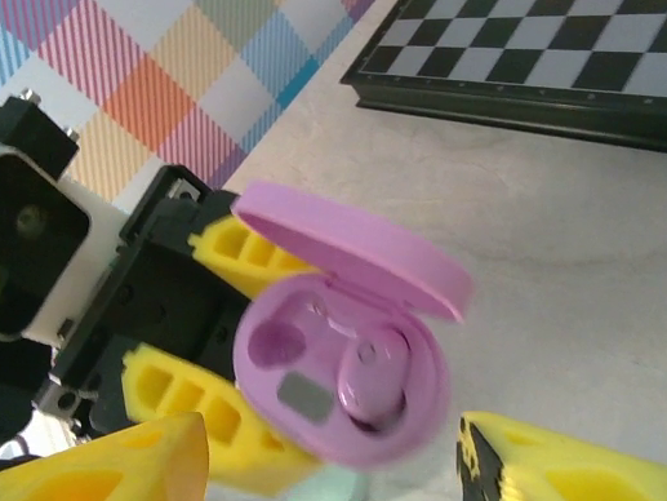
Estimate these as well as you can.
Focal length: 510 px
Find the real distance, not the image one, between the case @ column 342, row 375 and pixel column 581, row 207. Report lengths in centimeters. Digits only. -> 34.3
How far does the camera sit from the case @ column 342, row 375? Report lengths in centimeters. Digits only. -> 11.7
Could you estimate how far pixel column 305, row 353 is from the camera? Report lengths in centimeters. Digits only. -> 12.8
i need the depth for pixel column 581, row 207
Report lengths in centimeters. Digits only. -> 39.6
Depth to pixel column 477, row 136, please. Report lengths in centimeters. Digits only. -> 48.6
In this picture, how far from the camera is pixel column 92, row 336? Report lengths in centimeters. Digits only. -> 15.7
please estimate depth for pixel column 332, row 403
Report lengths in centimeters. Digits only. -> 11.8
